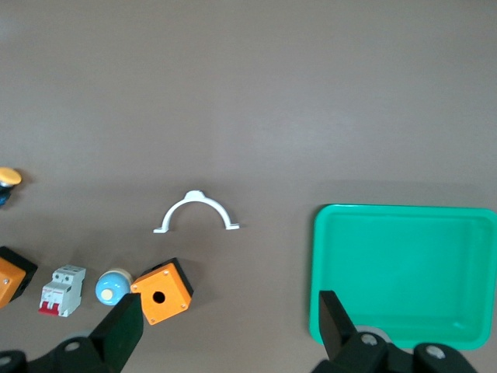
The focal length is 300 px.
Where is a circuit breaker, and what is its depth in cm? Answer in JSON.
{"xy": [61, 290], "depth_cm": 49.8}
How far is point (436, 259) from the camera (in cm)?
55.9
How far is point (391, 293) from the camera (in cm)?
56.6
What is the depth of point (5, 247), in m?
0.553
